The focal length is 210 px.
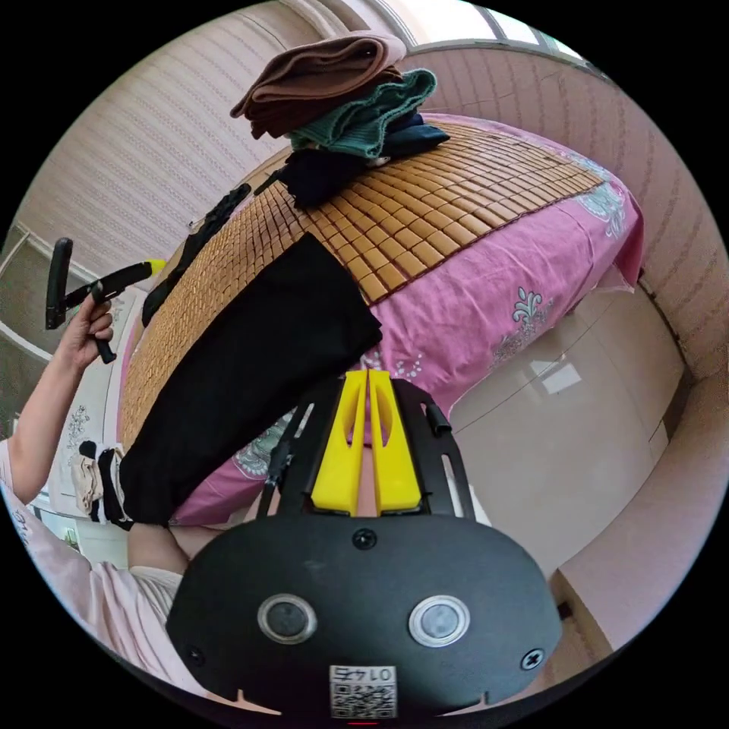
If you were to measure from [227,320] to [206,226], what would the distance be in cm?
78.4

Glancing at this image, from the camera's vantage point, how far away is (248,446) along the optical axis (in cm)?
24.3

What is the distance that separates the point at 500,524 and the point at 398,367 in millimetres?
654

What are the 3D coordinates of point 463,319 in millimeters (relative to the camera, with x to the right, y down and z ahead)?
(93, -49, 187)

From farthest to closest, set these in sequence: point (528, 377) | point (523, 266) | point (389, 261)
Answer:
point (528, 377), point (389, 261), point (523, 266)

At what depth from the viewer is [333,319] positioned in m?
0.222

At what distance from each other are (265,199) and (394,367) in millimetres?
740

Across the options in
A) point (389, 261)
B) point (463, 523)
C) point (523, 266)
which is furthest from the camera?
point (389, 261)

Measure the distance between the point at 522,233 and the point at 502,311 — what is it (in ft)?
0.340

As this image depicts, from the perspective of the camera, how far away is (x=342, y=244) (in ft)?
0.874

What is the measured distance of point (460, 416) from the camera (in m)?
0.607

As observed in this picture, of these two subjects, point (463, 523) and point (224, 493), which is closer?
point (463, 523)

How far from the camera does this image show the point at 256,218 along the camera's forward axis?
47.6 cm

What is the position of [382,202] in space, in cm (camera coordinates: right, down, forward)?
(2.5, -25.8, 26.4)

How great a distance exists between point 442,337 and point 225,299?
414 mm

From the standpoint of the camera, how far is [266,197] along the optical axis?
0.518 metres

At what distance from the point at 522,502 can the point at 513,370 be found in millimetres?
410

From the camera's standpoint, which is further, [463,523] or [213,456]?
[213,456]

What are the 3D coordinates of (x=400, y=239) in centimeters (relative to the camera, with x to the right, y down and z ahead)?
(4.2, -16.0, 22.8)

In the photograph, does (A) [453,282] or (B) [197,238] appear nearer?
(A) [453,282]

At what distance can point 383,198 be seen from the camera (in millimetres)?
266

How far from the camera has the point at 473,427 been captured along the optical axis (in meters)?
0.583

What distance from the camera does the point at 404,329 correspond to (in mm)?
199
